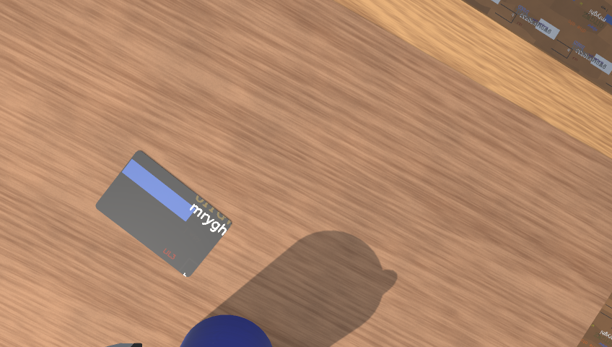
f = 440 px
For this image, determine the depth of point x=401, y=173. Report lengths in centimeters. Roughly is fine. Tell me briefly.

Point x=401, y=173 sits 32 cm from the camera.

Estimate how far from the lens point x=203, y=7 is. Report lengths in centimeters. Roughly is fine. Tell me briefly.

In this image, the depth of point x=203, y=7 is roughly 31 cm.

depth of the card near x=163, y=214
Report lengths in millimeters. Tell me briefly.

From the viewpoint of this photo, the card near x=163, y=214 is 323 mm away.

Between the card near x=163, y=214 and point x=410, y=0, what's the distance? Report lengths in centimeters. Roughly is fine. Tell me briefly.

Between the card near x=163, y=214 and point x=410, y=0, the distance is 23 cm.

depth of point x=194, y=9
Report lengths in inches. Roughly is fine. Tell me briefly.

The z-distance from the camera to point x=194, y=9 is 12 in.

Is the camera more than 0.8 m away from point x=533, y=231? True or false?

false

